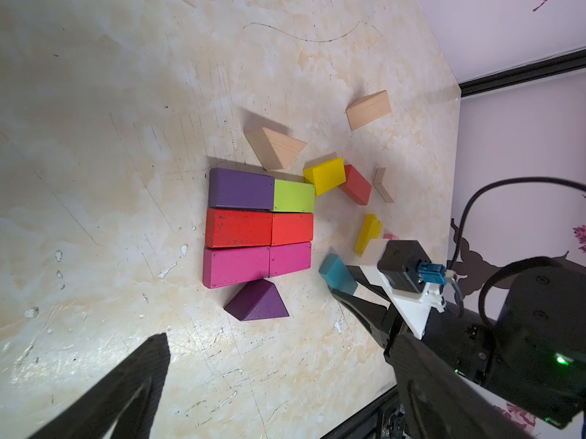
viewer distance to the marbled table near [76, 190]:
0.141 m
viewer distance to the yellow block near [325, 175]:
0.286 m
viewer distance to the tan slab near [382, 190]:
0.404 m
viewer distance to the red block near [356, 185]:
0.336 m
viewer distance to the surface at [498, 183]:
0.717 m
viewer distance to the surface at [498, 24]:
0.567 m
